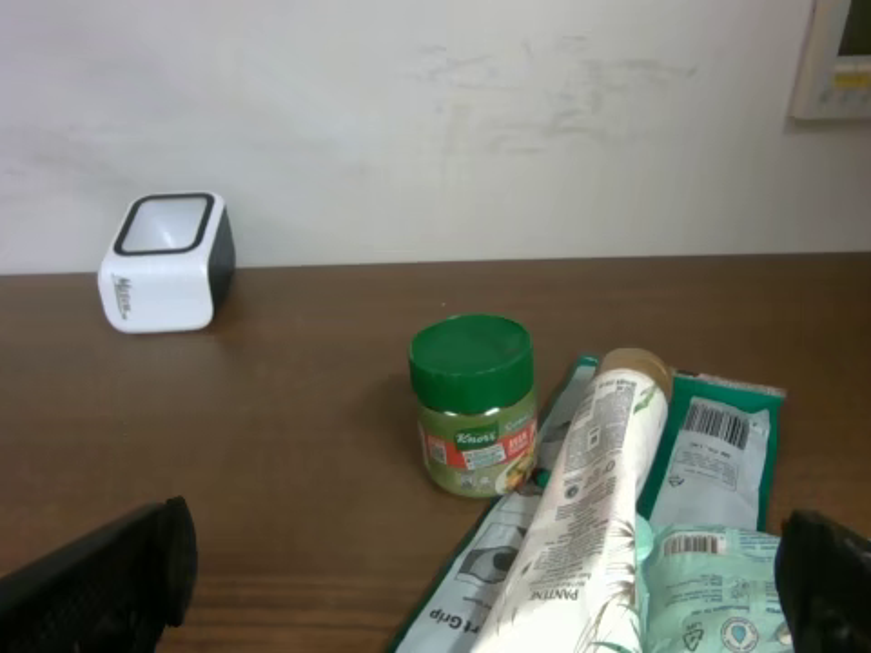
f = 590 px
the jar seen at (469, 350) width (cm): 5.9
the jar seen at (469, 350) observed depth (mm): 301
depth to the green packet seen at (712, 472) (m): 0.326
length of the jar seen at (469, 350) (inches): 3.8
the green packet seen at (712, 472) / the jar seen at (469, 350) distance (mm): 154
